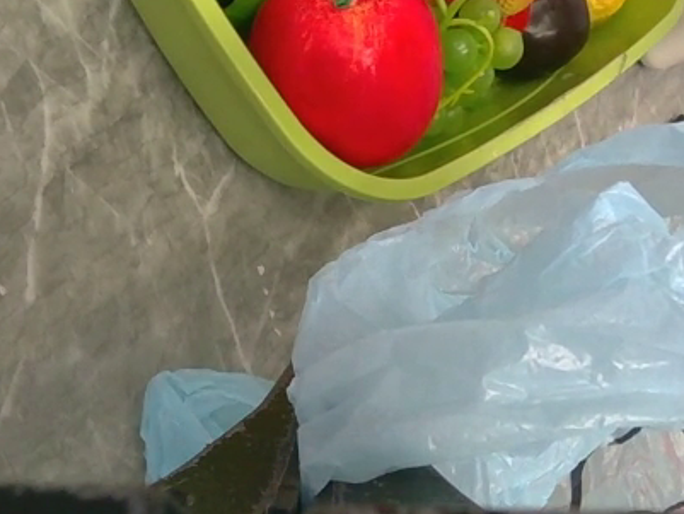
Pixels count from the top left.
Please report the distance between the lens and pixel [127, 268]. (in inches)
12.1 in
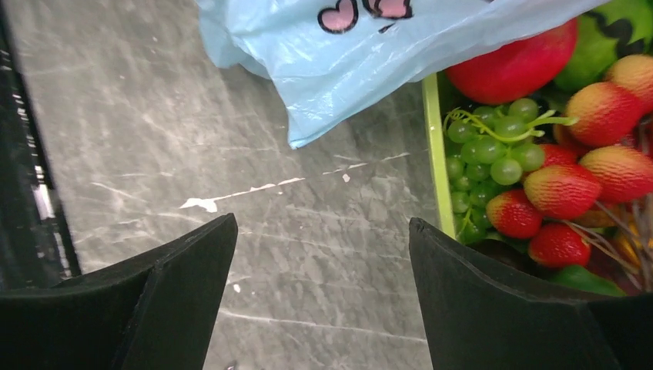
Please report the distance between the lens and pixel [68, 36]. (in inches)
11.4 in
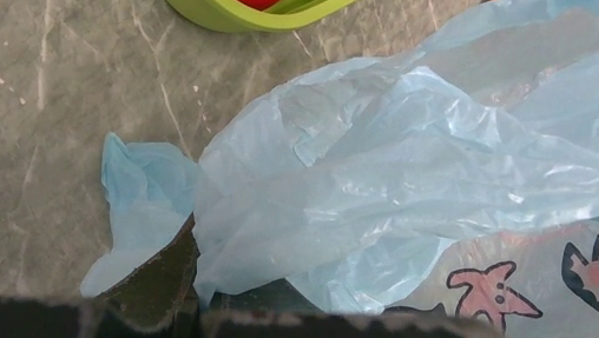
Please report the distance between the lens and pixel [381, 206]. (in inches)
4.0 in
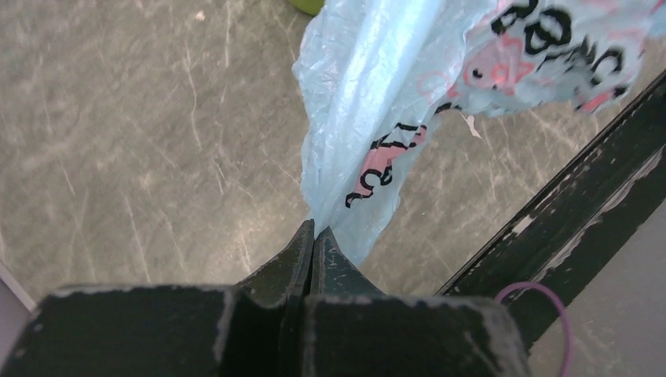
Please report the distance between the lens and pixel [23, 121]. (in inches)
14.2 in
